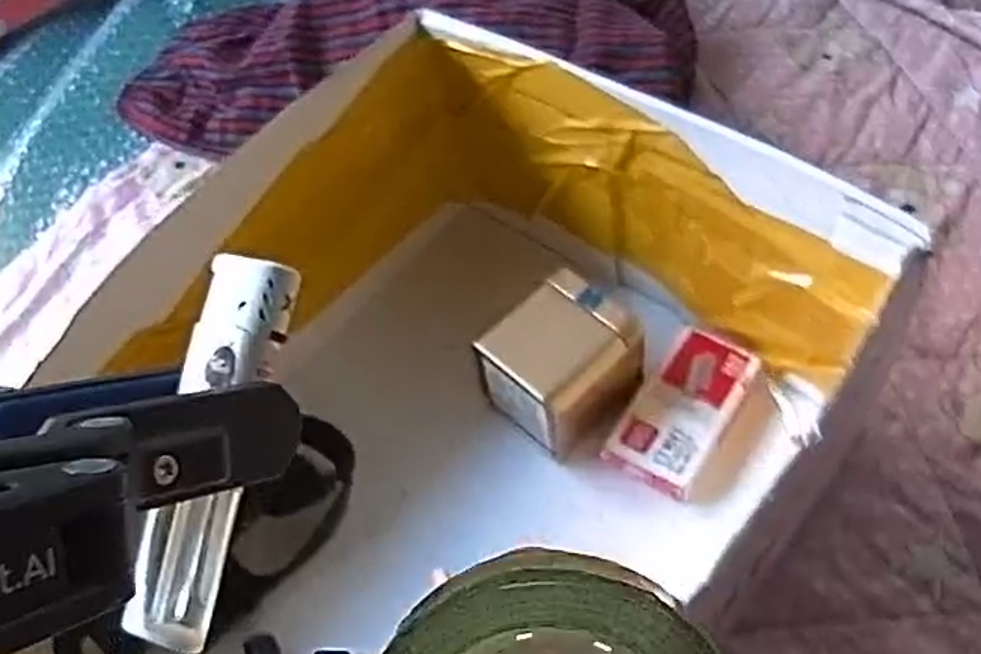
Of two statements, 'the red-and-white pack is left of the centre' and 'the red-and-white pack is right of the centre', which is true, the first or the second?
the second
If you scatter-plot the objects' pixel coordinates on matplotlib's default y-up axes without inverting them, which of the green tape roll or the red-and-white pack is plotted higher?
the green tape roll
With pixel x increasing to the right, is the red-and-white pack's x-coordinate minus the image centre's x positive or negative?
positive
